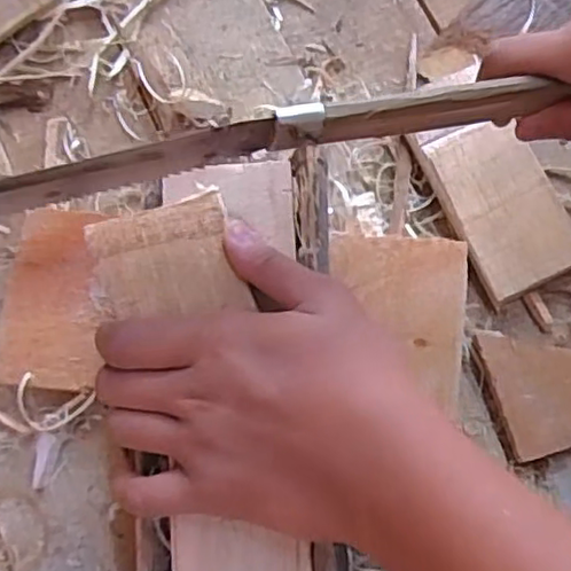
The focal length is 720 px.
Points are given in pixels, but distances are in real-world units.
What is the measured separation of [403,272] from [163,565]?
0.178 metres

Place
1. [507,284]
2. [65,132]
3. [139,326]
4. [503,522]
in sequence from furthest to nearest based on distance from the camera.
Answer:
[65,132] → [507,284] → [139,326] → [503,522]

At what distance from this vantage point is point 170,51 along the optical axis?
1.443 feet

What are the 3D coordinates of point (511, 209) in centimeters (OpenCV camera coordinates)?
(12.7, -4.3, 39.3)

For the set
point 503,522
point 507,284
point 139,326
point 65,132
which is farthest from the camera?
point 65,132

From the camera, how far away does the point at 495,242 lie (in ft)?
1.283

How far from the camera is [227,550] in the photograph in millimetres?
308

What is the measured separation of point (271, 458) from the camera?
0.932 ft

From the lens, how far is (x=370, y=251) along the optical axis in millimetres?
382

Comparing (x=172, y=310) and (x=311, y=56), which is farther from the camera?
(x=311, y=56)

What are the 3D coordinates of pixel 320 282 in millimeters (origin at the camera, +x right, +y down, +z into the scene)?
(15, -2, 300)

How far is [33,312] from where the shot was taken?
15.42 inches

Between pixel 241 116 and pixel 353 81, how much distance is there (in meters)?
0.072

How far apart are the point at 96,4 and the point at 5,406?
241 mm

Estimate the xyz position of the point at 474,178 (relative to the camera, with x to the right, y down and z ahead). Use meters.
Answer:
(0.106, -0.060, 0.392)

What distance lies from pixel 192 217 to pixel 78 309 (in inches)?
4.07

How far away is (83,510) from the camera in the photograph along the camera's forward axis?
386 millimetres

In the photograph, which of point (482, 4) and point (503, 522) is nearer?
point (503, 522)

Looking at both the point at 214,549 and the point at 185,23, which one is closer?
the point at 214,549

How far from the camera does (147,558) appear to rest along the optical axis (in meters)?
0.326

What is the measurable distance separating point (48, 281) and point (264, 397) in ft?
0.542

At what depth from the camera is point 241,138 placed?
276mm
